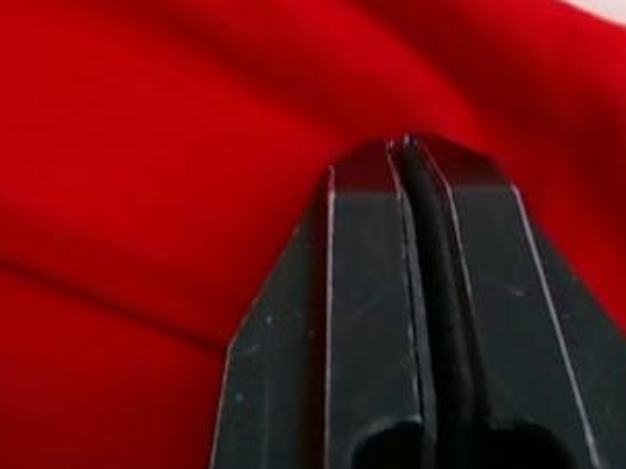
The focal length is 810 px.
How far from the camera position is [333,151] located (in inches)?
3.95

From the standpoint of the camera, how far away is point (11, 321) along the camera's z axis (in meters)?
0.089

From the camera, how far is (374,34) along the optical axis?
0.337 ft

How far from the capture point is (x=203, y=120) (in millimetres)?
101

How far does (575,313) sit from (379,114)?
0.146ft

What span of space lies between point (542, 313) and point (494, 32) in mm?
50

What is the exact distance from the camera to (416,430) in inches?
2.28

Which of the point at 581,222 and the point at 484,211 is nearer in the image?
the point at 484,211

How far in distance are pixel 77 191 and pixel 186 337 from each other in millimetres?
22

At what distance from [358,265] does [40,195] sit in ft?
0.148

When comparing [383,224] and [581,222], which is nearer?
[383,224]

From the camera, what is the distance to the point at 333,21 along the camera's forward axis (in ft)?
0.336

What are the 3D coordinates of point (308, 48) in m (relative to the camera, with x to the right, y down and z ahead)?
(-0.001, -0.024, 0.101)

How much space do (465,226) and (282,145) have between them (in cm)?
3.9

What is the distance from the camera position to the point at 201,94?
10.2cm

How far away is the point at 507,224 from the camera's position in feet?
0.226

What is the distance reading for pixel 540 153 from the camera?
0.099 metres

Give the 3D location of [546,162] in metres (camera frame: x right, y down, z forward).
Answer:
(0.029, -0.009, 0.098)

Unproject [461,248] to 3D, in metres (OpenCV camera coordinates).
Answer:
(0.012, 0.001, 0.066)

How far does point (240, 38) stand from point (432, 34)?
0.081 feet

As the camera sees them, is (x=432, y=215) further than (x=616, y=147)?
No
